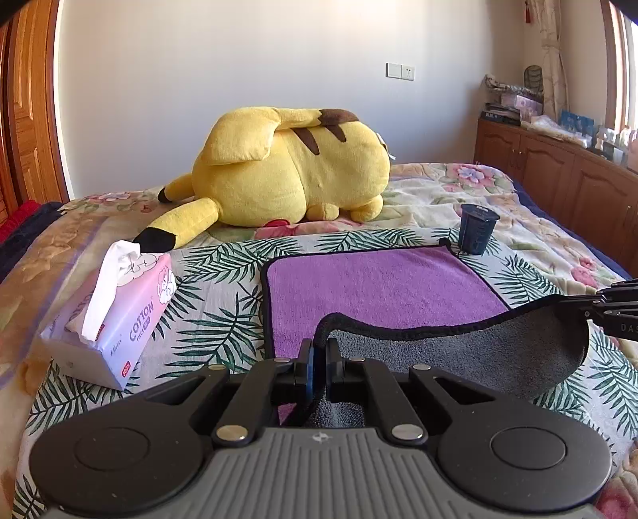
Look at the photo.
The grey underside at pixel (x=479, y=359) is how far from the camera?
About 20.3 cm
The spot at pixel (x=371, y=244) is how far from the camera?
About 44.5 cm
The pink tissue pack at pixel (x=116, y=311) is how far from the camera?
About 21.2 cm
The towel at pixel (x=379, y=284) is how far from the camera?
About 34.9 cm
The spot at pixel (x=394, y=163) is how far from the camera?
About 158.5 cm
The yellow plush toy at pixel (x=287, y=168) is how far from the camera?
About 49.8 cm
